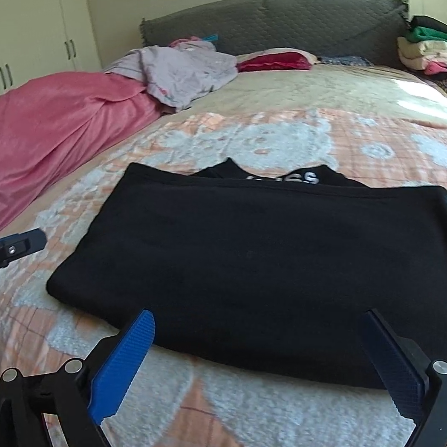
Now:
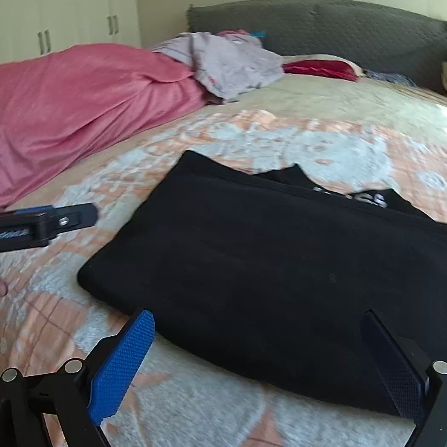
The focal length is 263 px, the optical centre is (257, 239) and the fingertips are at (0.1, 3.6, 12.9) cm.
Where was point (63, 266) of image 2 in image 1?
[37, 281]
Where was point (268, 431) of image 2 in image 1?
[198, 399]
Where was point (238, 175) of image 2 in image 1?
[177, 177]
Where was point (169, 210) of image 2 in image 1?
[116, 218]
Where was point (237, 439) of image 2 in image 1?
[173, 409]
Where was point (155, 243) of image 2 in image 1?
[104, 248]
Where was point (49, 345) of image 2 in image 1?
[29, 349]
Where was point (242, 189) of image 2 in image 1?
[177, 190]
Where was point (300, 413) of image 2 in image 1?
[227, 382]
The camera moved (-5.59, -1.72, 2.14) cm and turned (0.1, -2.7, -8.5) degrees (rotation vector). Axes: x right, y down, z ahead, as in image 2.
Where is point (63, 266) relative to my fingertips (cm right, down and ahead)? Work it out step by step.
Same point in image 1: (37, 281)
Lens distortion: too large to triangulate
Depth ~ 24.3 cm
Right of the camera ~ -22.6 cm
Down from the camera ~ 3.1 cm
Offset = (right, down, depth) - fingertips = (-22.6, 3.1, 24.3) - (0.1, 3.6, 12.9) = (-22.7, -0.5, 11.4) cm
Between the fingers? no
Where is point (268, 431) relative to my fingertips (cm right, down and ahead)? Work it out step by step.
Same point in image 1: (198, 399)
Lens distortion: too large to triangulate
Depth ~ 13.3 cm
Right of the camera ~ 0.7 cm
Down from the camera ~ 12.1 cm
Offset = (right, down, depth) - fingertips = (0.7, 12.1, 13.3) - (0.1, 3.6, 12.9) = (0.6, 8.5, 0.4) cm
Between the fingers? no
